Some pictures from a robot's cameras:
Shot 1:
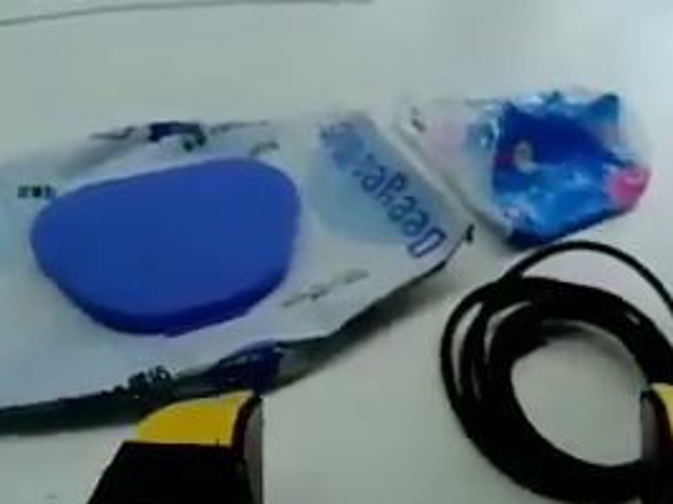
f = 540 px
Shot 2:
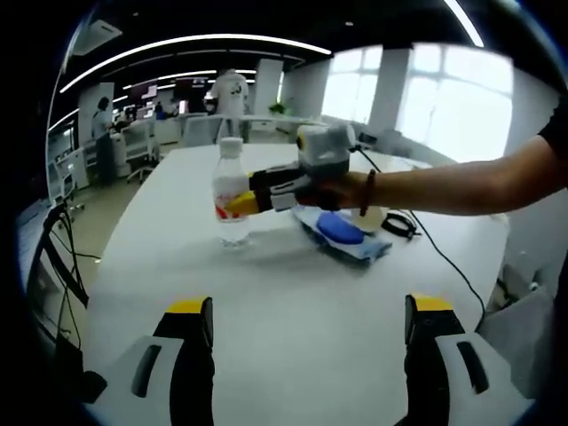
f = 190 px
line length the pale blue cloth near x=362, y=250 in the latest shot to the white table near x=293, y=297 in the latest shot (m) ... 0.16
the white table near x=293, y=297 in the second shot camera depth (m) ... 0.24
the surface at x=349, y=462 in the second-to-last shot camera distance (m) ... 0.17
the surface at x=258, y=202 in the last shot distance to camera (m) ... 0.24
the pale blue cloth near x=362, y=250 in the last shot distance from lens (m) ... 0.33
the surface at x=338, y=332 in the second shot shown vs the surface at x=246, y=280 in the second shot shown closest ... surface at x=338, y=332 in the second shot shown
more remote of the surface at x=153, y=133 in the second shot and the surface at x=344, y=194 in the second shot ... surface at x=153, y=133 in the second shot
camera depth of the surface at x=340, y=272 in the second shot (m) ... 0.29
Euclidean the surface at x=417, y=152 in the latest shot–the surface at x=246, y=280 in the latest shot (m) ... 2.74
